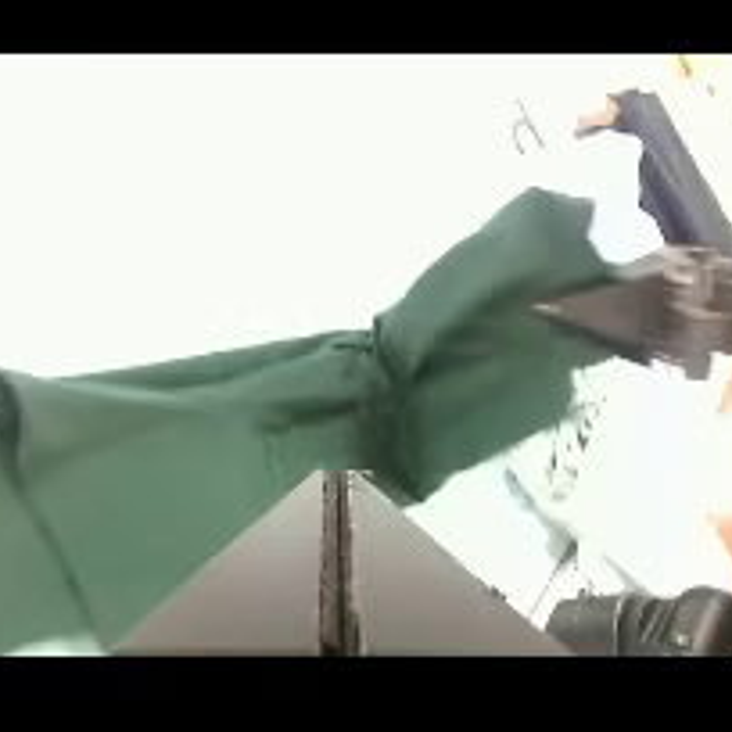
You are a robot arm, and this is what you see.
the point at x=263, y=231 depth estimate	27 inches
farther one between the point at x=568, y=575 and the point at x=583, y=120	The point at x=583, y=120
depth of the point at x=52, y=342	21 inches
